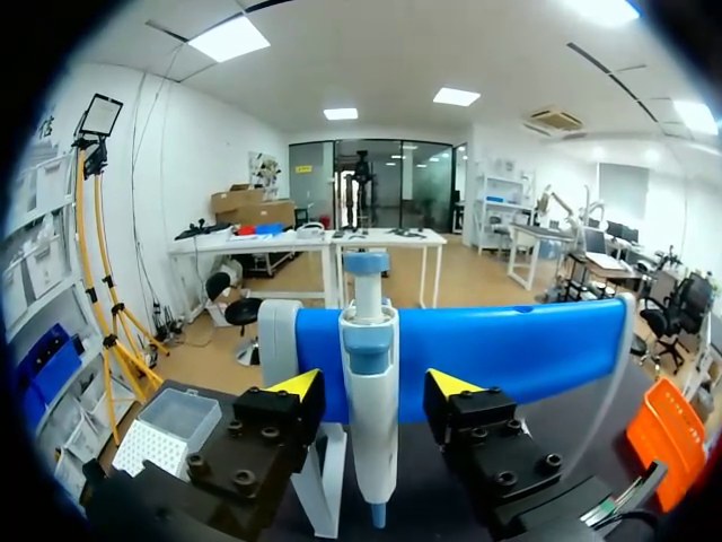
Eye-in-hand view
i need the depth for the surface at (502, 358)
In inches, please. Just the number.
4.7
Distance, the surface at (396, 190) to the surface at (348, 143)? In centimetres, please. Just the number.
162.7
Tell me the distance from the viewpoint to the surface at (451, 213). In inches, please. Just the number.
215.5
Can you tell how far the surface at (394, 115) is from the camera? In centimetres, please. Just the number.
386.6
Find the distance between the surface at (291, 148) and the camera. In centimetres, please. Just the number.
497.0
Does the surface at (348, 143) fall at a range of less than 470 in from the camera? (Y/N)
Y
